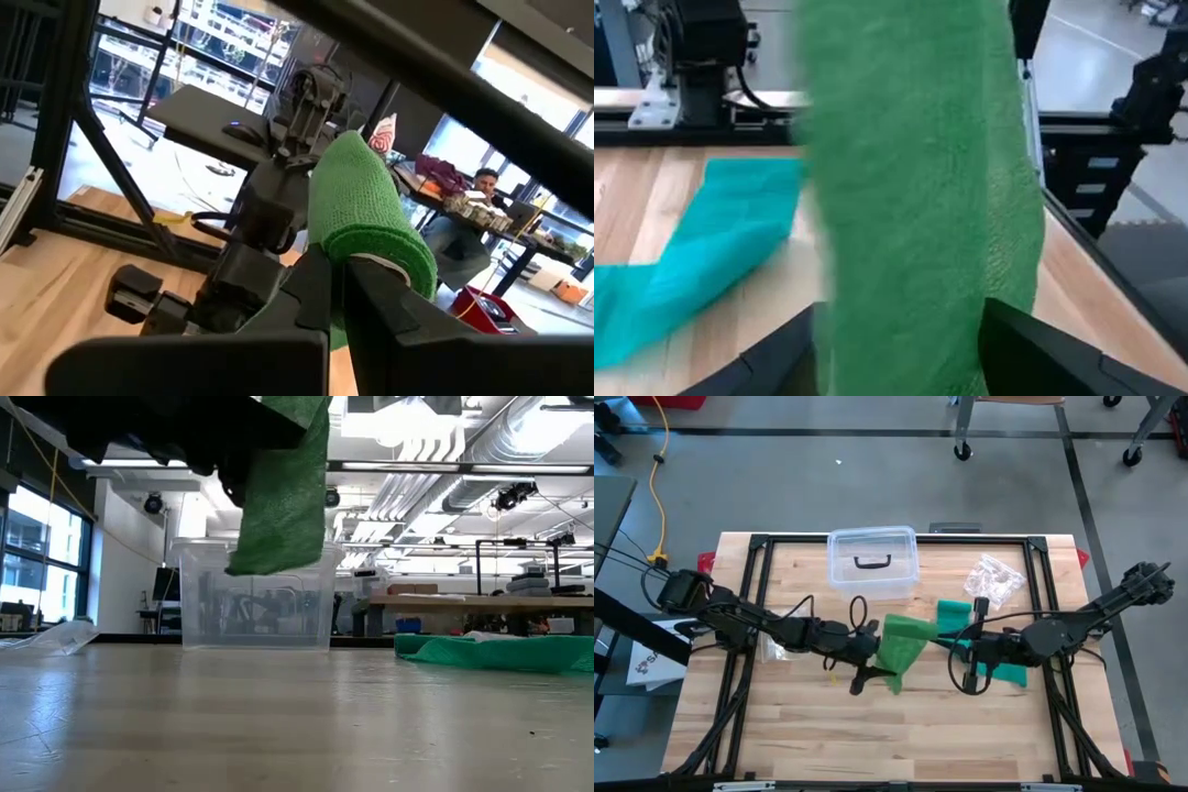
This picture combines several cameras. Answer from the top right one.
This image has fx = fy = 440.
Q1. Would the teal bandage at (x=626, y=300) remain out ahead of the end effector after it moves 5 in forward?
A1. yes

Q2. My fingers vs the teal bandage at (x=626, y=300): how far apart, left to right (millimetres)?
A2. left by 184 mm

